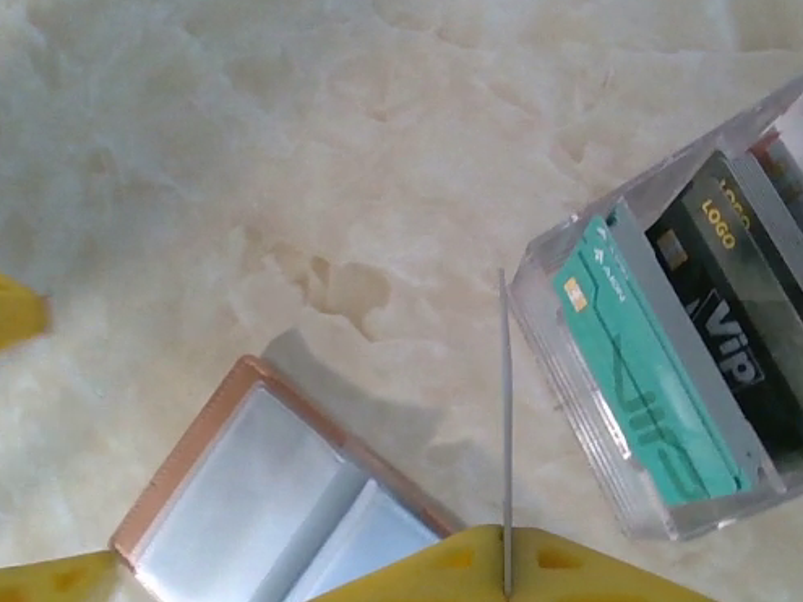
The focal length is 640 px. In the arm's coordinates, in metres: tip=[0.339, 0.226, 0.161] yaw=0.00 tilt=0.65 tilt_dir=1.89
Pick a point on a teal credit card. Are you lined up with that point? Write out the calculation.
Teal credit card: at (665, 422)
Spot straight below the gripper: (592, 477)
Gap right in the image ≈ 0.026 m
Gap up in the image ≈ 0.020 m
Image right, in the arm's axes = (cos(yaw), sin(yaw)) = (cos(0.00), sin(0.00)) = (1.000, 0.000)
Image up, in the arm's axes = (-sin(yaw), cos(yaw)) = (0.000, 1.000)
Move = gap right × image right + gap up × image up = 0.026 × (1.000, 0.000) + 0.020 × (0.000, 1.000) = (0.026, 0.020) m
Target = tip + move = (0.339, 0.226) + (0.026, 0.020) = (0.365, 0.246) m
Distance to move = √(0.026² + 0.020²) = 0.033 m
Lined up (within 0.02 m)? 0.033 ≥ 0.02, so no
